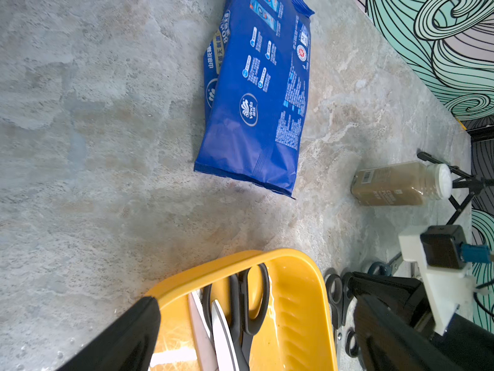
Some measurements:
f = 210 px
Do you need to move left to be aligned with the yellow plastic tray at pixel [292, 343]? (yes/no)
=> no
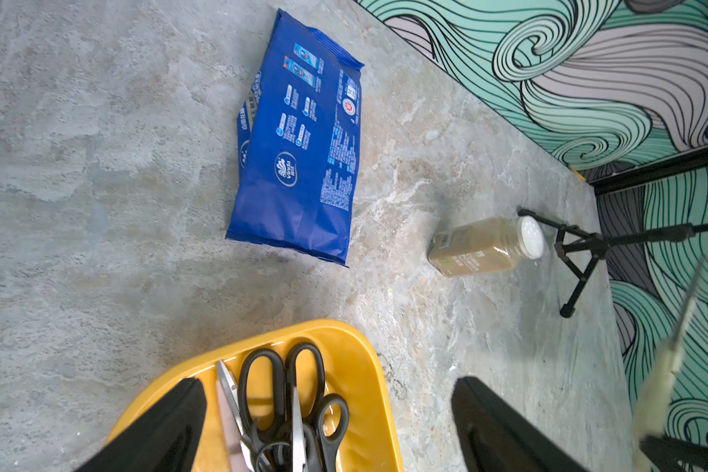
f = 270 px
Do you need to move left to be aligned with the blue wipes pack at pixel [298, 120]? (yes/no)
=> yes
